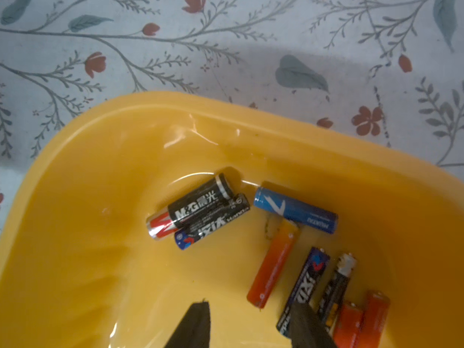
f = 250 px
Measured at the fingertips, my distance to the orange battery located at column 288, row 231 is 1.8 inches.
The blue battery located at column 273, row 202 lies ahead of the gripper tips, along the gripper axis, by 1.9 inches.
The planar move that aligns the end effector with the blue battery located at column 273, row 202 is 0.5 inches right and 0.7 inches up.
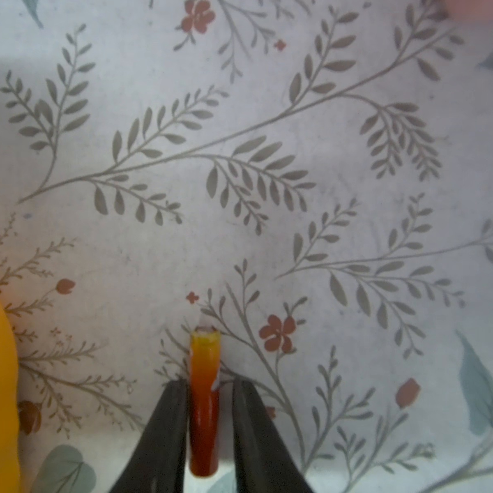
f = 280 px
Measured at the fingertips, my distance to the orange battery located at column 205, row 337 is 0.8 inches.
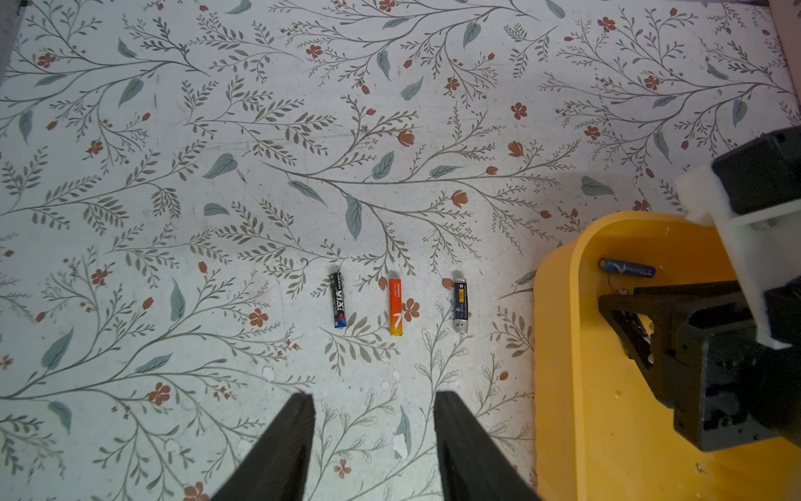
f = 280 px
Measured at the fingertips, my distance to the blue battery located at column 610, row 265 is 9.6 inches.
